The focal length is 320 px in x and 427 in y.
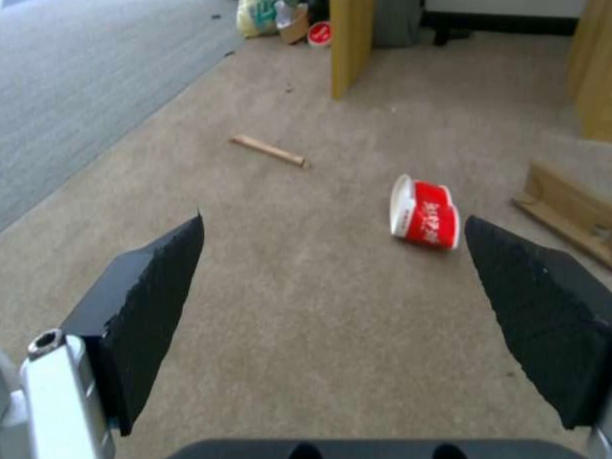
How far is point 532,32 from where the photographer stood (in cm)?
124.5

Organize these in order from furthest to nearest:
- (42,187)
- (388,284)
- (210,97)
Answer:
(210,97), (42,187), (388,284)

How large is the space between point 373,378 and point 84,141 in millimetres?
1034

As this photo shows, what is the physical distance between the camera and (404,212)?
1.960 feet

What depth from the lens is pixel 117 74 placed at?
1.357 metres

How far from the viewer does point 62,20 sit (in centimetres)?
200.9

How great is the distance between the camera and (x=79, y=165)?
932mm

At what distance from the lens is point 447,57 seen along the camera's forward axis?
3.864 feet

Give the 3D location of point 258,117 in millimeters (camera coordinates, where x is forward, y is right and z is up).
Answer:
(1009, -150, 265)

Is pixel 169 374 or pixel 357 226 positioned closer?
pixel 169 374

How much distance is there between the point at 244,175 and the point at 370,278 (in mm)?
402

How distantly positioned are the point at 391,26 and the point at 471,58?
31.3 cm

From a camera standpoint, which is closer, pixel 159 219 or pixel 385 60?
pixel 159 219

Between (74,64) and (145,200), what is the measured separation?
1.090m

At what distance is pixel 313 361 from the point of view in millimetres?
502

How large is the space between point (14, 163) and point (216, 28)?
101.6 centimetres

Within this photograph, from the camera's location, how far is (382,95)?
1.035m

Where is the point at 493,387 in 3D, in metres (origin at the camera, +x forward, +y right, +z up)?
(0.452, 0.267, -0.169)

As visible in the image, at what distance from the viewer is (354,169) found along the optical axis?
0.799 metres

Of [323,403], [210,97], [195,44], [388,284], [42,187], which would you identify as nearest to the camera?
[323,403]

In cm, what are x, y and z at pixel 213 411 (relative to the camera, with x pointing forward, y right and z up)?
(46.7, -13.4, -19.8)

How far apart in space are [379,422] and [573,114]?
2.898 feet

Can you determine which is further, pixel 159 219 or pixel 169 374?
pixel 159 219
